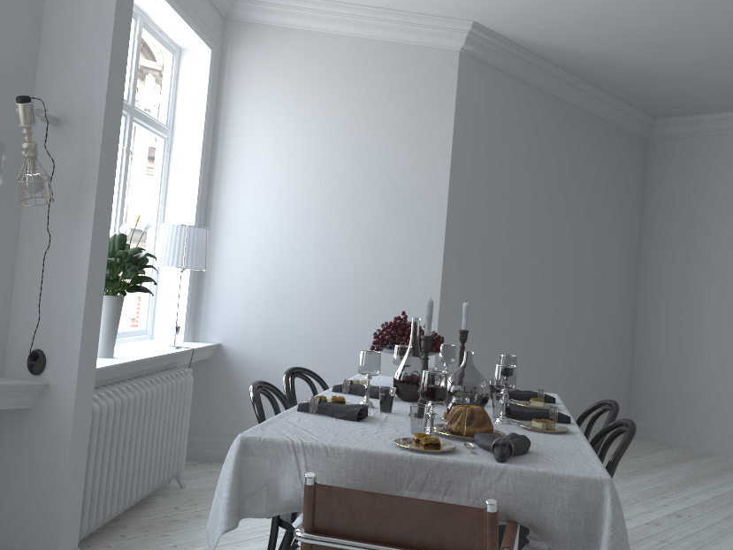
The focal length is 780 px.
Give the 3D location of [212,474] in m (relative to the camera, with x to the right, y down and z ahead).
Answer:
(-1.01, 1.31, 5.22)

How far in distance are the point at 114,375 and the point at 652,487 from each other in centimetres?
412

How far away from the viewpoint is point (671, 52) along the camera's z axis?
239 inches

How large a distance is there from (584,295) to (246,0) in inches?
163

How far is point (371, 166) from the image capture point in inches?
227

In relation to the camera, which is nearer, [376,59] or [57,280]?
[57,280]

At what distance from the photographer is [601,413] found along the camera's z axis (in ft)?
11.3

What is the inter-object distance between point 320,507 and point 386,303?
388 cm

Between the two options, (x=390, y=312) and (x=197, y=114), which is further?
(x=390, y=312)

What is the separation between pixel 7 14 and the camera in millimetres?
3013

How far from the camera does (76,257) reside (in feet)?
9.96

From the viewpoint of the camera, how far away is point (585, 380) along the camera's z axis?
7580 mm

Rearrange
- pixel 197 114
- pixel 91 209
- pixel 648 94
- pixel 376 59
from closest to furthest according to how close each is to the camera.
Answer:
pixel 91 209 → pixel 197 114 → pixel 376 59 → pixel 648 94

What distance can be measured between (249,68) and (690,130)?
4788mm

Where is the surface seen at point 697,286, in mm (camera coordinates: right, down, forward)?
(3333, 110, 7903)

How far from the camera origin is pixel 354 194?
18.8 ft

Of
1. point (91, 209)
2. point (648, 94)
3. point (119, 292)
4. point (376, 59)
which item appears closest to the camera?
point (91, 209)

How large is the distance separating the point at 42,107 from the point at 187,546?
6.98 feet

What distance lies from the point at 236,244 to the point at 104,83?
8.59ft

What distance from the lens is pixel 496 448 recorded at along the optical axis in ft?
7.31

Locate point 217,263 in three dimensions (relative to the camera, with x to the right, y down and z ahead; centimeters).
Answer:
(-106, -8, 558)

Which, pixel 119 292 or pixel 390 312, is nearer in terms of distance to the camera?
pixel 119 292

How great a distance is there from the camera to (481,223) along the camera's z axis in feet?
20.3
